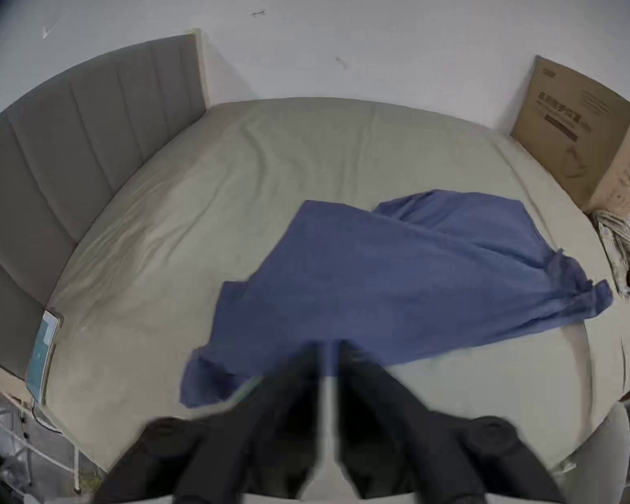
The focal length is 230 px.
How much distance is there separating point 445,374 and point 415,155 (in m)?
0.49

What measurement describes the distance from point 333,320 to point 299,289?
56 mm

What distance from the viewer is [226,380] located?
198mm

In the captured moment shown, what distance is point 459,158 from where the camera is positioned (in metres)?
0.51

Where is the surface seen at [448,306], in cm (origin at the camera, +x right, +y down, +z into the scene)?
(16.2, 6.8, 24.4)

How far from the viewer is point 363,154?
48.1cm

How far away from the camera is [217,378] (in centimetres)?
19.6

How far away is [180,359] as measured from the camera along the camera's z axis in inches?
8.42

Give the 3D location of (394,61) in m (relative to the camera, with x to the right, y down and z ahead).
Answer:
(0.308, -0.767, 0.676)

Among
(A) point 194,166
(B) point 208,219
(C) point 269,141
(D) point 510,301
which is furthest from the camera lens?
(C) point 269,141

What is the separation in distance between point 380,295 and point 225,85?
104.7 centimetres

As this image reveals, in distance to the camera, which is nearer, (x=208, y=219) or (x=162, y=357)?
(x=162, y=357)

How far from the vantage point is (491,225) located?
317 millimetres

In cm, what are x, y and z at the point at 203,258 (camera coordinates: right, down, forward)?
(-15.8, 1.0, 30.2)

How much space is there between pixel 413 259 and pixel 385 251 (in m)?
0.04

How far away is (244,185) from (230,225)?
4.18 inches

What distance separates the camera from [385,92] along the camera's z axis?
2.590ft

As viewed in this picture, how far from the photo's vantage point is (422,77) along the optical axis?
707mm

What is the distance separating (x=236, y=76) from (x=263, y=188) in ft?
2.50

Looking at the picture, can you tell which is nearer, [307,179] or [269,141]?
[307,179]

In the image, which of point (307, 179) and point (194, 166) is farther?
point (194, 166)

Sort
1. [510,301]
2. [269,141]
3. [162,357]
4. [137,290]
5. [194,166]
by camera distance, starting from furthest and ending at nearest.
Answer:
[269,141] > [194,166] > [137,290] > [510,301] > [162,357]

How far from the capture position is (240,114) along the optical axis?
69.8 cm
